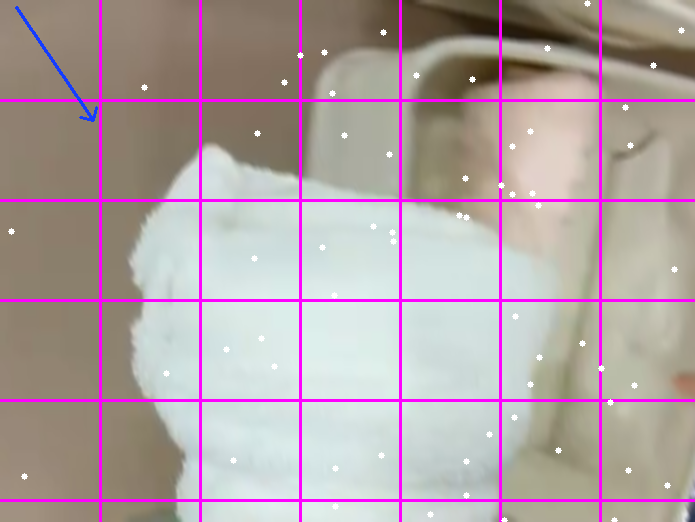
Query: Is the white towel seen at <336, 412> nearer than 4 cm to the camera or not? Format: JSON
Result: {"value": false}
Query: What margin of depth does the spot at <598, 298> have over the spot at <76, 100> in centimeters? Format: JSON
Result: {"value_cm": 10.4}
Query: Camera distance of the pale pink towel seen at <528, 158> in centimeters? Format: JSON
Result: {"value_cm": 30.8}
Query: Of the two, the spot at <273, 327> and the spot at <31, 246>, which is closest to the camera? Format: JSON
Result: {"value": "spot at <273, 327>"}
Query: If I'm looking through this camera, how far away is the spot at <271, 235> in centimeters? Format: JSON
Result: {"value_cm": 9.3}
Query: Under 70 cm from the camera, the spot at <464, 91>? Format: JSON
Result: {"value": true}
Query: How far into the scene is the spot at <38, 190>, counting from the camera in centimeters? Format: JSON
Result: {"value_cm": 32.5}
